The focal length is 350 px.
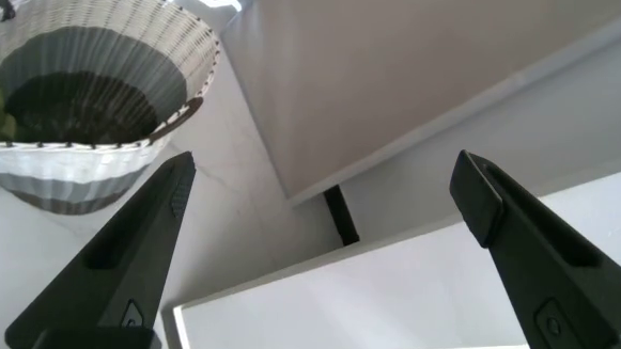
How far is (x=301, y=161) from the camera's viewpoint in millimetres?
1351

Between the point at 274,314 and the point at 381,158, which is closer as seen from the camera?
the point at 274,314

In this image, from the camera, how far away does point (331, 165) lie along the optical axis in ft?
4.183

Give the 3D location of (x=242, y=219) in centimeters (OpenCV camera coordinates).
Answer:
(-24.0, 15.8, 121.7)

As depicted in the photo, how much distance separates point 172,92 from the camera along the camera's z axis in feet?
3.003

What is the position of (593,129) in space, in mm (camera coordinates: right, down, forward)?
(698, -111, 861)

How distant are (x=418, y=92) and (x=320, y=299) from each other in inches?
29.82

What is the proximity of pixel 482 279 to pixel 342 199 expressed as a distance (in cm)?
107.4

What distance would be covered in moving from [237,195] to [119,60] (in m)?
0.578

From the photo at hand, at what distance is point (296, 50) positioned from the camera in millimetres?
1296

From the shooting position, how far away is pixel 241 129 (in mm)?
1397

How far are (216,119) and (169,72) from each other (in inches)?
17.04

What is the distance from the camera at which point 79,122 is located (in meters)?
0.935

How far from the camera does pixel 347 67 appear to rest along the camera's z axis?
118.4 centimetres

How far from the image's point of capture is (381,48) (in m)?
1.106

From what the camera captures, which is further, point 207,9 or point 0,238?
point 207,9

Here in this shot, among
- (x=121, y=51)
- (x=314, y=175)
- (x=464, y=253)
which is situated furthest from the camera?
(x=314, y=175)

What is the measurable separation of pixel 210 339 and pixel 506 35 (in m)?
1.045

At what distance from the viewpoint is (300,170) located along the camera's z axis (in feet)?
4.464

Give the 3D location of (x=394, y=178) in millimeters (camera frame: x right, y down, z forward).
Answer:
(302, 15, 1246)

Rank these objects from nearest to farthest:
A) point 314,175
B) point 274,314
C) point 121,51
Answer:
point 274,314
point 121,51
point 314,175

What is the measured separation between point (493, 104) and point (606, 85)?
0.239 meters
